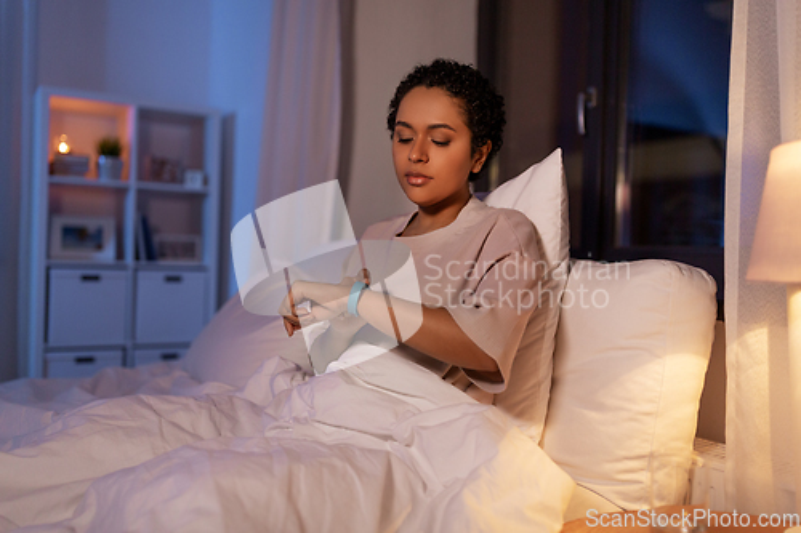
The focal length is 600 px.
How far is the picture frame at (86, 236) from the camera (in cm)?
303.9
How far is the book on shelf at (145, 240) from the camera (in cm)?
308.4
